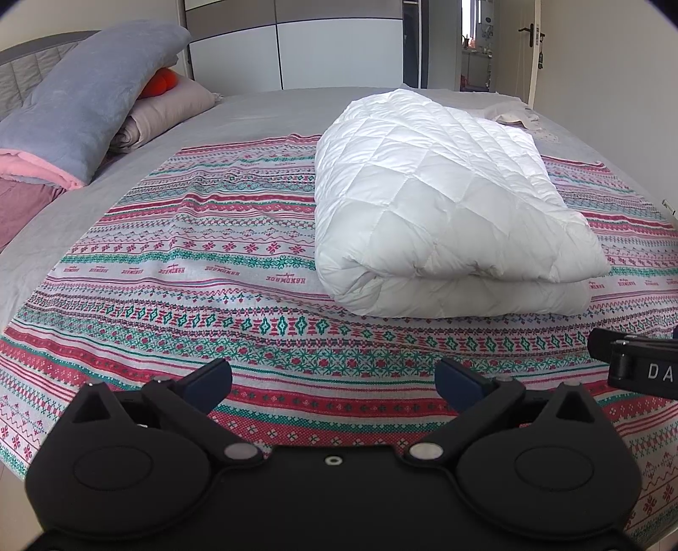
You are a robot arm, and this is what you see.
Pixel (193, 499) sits 4.2 centimeters from the camera.
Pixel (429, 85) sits 310.8 centimeters from the camera.
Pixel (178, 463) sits 5.1 centimeters from the camera.
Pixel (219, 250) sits 35.3 centimeters from the camera.
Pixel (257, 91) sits 197.9 centimeters from the camera.
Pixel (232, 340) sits 25.2 centimeters from the camera.
